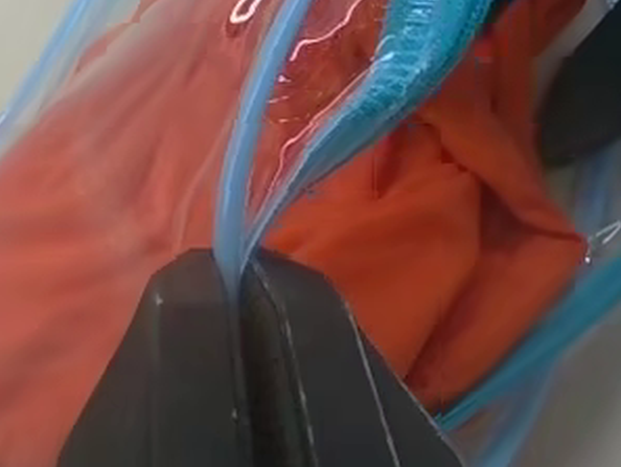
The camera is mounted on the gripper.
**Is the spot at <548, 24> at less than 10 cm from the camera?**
no

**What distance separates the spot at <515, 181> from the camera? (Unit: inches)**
6.4 in

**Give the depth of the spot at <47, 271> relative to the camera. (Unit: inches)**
6.6 in

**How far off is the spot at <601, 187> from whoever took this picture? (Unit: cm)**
19.3 cm

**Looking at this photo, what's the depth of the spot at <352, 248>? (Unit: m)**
0.146 m

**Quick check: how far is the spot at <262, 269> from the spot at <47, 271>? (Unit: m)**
0.096 m

